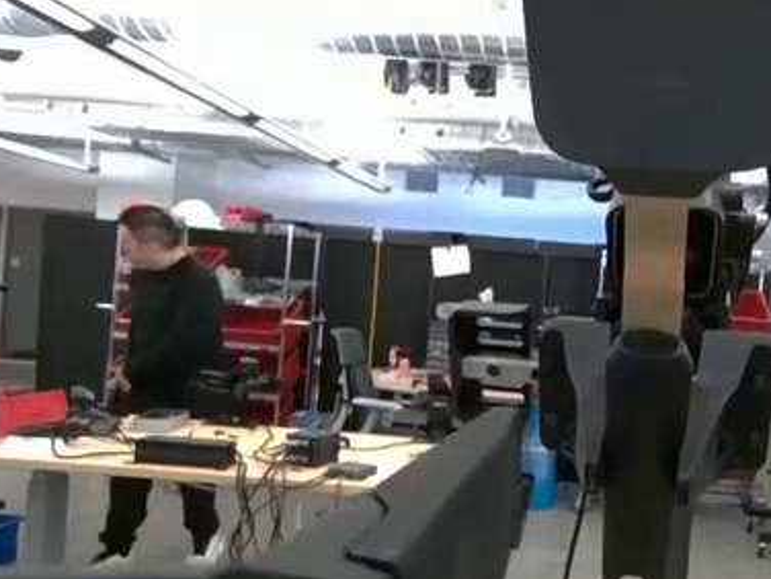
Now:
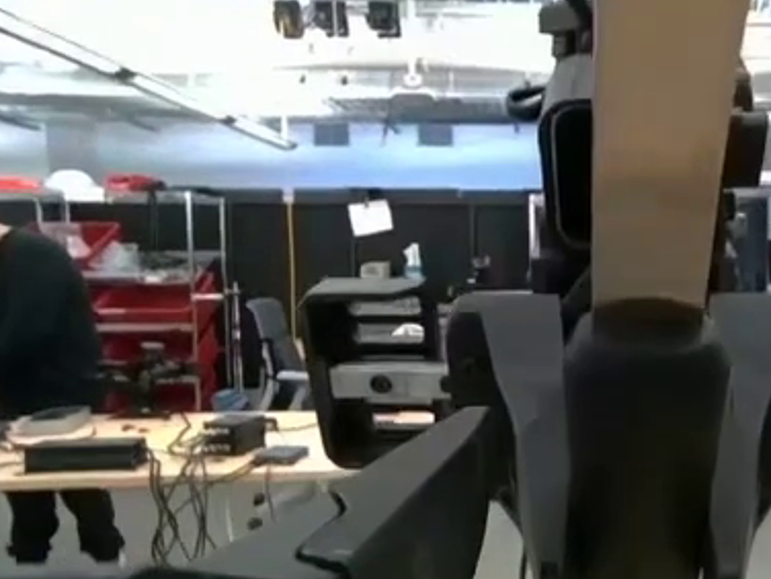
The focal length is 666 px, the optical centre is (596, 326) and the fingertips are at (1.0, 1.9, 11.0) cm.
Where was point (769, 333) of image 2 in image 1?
[738, 356]
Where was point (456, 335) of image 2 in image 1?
[544, 343]
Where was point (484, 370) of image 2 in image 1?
[560, 364]
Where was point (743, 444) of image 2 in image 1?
[710, 418]
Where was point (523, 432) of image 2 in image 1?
[582, 401]
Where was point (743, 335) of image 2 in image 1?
[719, 356]
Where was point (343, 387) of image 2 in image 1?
[469, 370]
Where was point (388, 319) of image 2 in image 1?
[502, 329]
